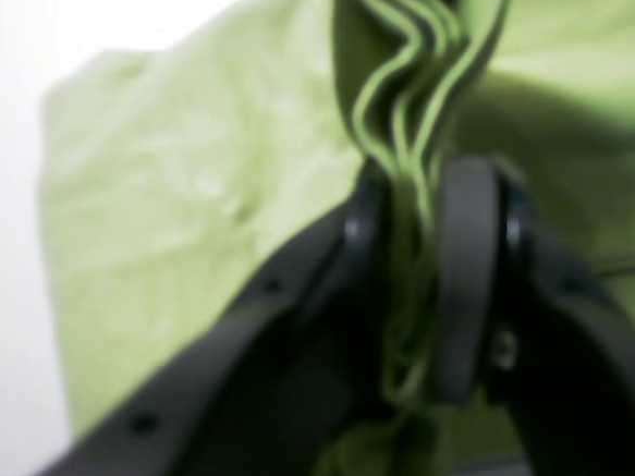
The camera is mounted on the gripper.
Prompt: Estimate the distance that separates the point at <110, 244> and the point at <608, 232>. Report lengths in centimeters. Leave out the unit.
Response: 14.3

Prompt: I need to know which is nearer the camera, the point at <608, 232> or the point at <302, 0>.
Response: point at <608, 232>

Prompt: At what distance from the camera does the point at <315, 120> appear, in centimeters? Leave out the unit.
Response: 16.2

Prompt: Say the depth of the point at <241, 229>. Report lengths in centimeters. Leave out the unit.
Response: 16.9

